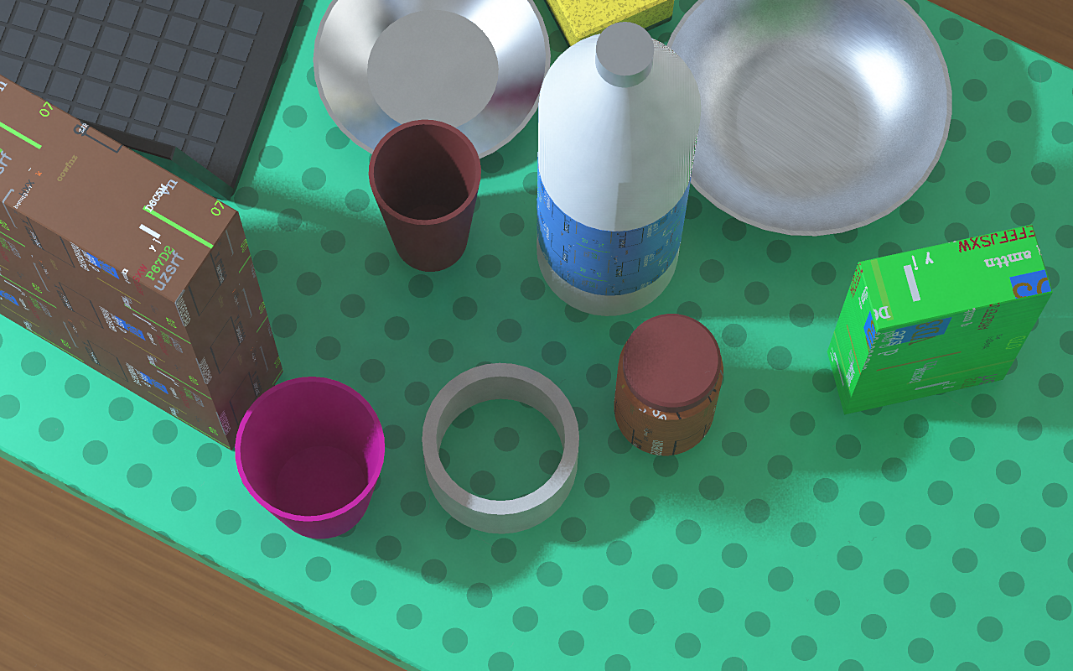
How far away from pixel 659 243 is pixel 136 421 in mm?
341

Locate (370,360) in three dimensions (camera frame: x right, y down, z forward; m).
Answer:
(-0.102, 0.015, 1.723)

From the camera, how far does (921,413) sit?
1.715 metres

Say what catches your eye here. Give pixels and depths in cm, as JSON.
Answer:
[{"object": "cup", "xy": [426, 189], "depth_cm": 172.9}, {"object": "bottle", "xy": [614, 169], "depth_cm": 150.4}]

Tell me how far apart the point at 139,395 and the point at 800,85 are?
0.456 metres

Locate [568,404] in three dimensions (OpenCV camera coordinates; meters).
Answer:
(0.019, 0.041, 1.665)

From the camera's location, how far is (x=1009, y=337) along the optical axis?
163.0 centimetres

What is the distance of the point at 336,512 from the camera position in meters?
1.595

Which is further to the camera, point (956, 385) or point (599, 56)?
point (956, 385)

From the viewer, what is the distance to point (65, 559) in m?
2.627

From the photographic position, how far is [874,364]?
63.71 inches

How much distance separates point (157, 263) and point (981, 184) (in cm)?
57.3

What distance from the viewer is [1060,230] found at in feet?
5.744

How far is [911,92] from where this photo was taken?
175.5 cm

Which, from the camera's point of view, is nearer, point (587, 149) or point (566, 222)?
point (587, 149)

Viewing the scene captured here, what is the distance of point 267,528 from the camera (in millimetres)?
1691

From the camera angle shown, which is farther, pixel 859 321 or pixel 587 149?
pixel 859 321

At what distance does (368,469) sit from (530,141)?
9.51 inches
